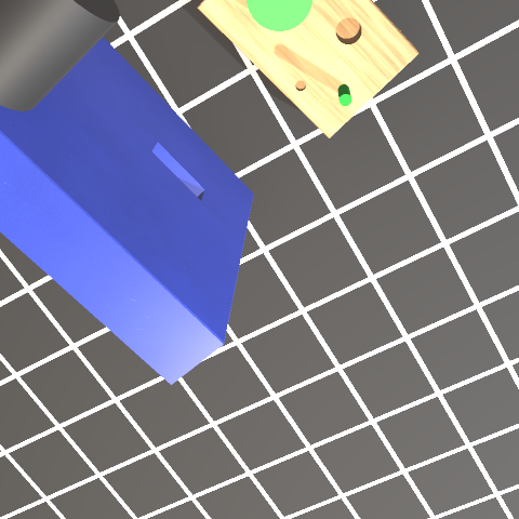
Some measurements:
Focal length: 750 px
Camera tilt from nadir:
26 degrees
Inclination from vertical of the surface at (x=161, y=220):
0 degrees
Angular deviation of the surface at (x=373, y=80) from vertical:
90 degrees
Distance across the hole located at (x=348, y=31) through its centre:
1 centimeter
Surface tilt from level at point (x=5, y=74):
28 degrees
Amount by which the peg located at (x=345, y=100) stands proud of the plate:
2 centimeters
